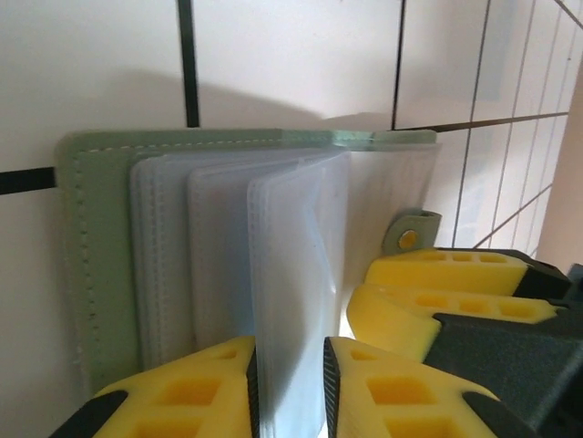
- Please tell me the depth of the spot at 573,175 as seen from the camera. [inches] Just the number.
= 21.7
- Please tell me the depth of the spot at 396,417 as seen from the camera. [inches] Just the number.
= 2.3
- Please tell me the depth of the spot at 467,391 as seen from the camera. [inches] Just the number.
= 2.5
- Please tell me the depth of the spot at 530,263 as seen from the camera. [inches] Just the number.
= 5.9
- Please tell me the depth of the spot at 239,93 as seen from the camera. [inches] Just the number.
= 3.8
